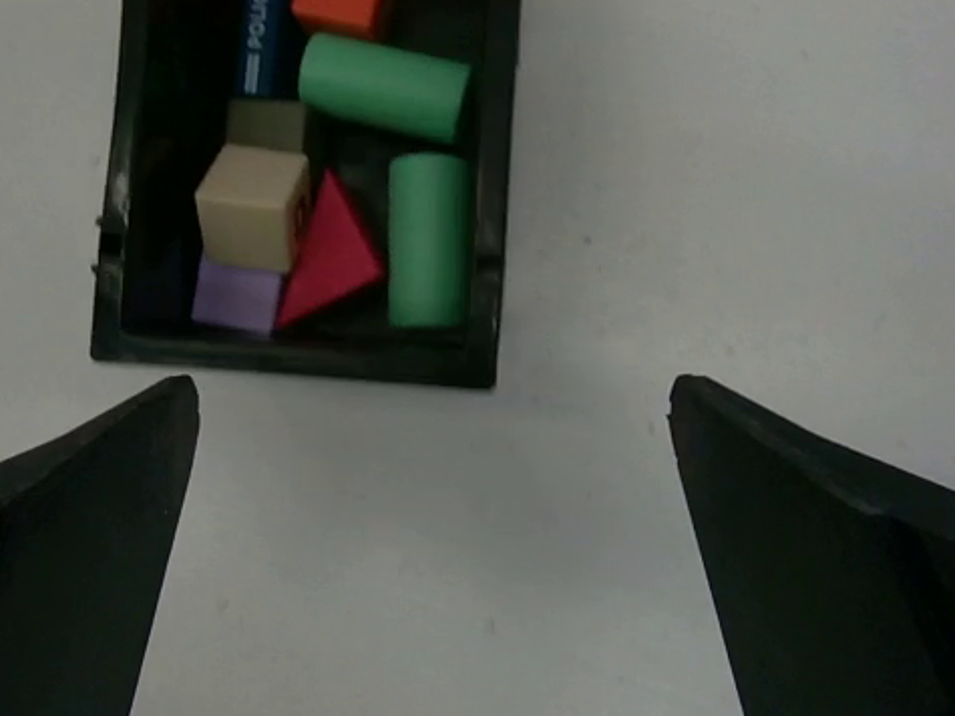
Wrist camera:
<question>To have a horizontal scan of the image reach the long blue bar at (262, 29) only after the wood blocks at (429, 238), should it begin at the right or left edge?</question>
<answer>right</answer>
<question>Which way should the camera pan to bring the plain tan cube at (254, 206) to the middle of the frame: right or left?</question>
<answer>left</answer>
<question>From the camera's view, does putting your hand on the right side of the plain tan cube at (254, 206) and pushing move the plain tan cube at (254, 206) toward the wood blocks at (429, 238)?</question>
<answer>no</answer>
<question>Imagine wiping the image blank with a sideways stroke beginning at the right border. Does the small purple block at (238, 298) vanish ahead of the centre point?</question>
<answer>no</answer>
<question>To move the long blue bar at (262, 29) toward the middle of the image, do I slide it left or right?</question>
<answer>right</answer>
